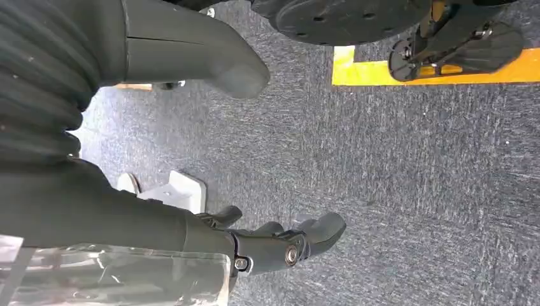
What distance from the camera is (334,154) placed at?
2.980 feet

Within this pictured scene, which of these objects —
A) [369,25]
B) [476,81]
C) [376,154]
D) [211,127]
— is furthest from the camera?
[211,127]

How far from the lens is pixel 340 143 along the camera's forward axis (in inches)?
35.06

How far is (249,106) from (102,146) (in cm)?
217.9

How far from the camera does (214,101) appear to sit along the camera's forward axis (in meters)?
1.346

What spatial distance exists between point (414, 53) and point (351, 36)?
46.3cm

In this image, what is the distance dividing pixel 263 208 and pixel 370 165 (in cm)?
50.3

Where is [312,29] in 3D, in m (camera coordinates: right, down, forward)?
(0.035, -0.104, 0.227)

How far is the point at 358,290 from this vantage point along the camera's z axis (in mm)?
893

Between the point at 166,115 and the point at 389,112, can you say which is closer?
the point at 389,112

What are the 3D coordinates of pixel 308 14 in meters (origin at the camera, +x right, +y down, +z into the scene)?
(0.028, -0.105, 0.205)

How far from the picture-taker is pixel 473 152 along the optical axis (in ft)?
2.130

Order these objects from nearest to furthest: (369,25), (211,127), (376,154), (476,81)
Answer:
(369,25), (476,81), (376,154), (211,127)

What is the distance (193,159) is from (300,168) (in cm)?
73.3

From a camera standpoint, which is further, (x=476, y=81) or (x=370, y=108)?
(x=370, y=108)

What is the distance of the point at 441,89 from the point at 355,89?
233 millimetres

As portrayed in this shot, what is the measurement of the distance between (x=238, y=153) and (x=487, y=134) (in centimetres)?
89.3

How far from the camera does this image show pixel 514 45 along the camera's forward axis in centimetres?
57.7

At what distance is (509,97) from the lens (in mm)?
597

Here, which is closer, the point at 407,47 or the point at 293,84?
the point at 407,47

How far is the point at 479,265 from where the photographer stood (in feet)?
2.177

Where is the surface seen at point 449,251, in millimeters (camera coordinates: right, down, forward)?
(462, 249, 705)

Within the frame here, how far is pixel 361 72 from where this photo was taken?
824 mm
